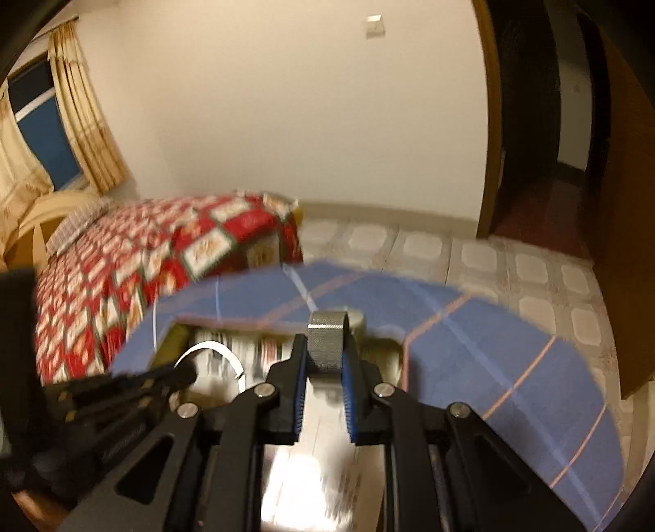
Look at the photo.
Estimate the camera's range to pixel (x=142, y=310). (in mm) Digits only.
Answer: 300
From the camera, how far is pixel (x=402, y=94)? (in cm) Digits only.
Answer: 81.3
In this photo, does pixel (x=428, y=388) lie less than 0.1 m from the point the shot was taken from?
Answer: no
